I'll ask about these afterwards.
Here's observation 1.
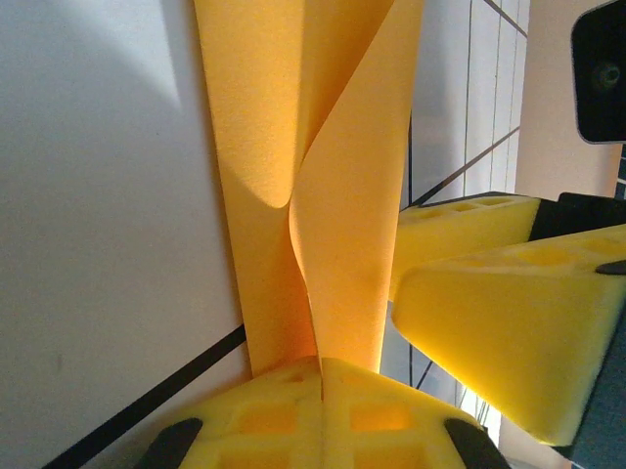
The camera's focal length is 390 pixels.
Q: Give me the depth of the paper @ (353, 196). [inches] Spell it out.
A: four inches
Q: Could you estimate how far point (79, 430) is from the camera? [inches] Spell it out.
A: two inches
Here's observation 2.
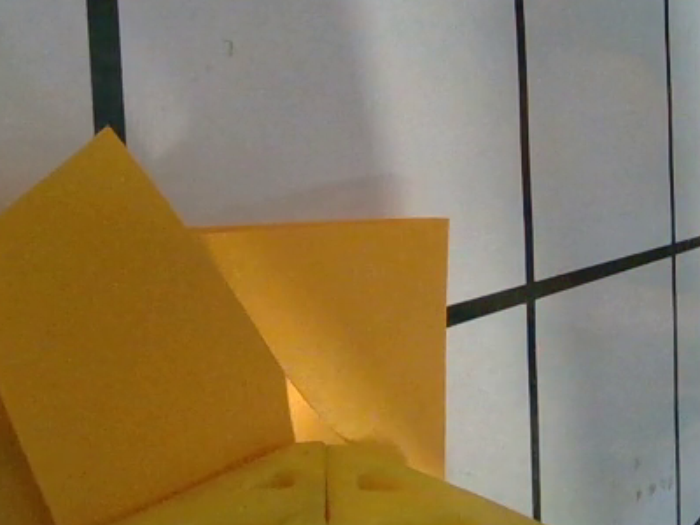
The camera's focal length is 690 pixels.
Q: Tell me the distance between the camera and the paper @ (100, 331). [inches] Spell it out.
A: three inches
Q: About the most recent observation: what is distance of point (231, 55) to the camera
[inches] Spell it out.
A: four inches
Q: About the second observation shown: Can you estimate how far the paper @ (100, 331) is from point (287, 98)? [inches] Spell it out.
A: two inches
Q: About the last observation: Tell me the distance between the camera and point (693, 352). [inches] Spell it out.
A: ten inches
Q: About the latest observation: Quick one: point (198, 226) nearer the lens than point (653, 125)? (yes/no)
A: yes
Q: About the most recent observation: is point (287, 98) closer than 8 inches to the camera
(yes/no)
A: yes
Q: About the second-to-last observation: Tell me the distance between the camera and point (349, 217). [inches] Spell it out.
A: four inches
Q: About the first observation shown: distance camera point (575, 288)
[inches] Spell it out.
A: three inches
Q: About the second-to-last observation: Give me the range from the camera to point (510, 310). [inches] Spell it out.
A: three inches
